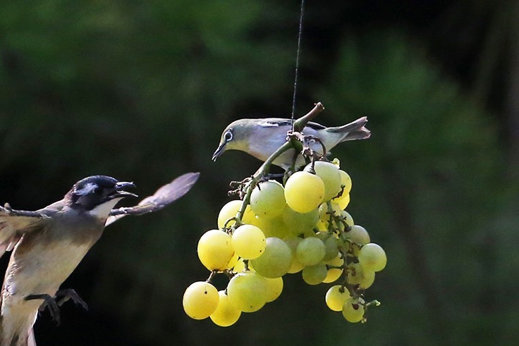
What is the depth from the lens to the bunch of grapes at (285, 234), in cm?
661.5
